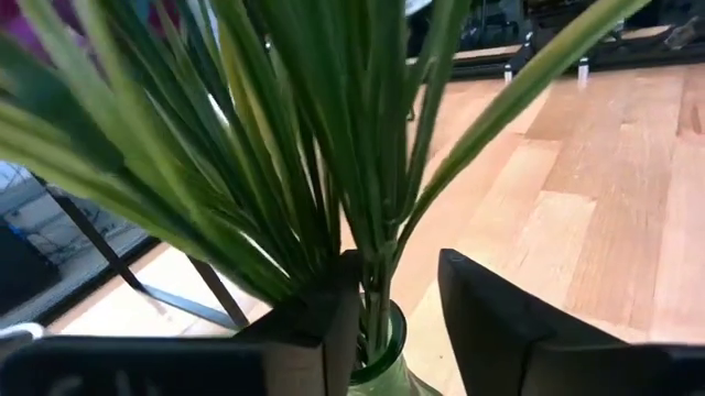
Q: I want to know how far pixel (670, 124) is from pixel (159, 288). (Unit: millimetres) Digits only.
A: 579
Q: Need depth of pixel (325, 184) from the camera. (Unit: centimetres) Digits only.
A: 9.7
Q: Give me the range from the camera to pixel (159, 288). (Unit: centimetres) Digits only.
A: 39.7
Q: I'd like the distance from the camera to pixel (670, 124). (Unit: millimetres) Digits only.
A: 370
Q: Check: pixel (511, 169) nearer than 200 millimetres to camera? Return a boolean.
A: False
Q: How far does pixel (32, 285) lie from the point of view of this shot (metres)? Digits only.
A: 2.345
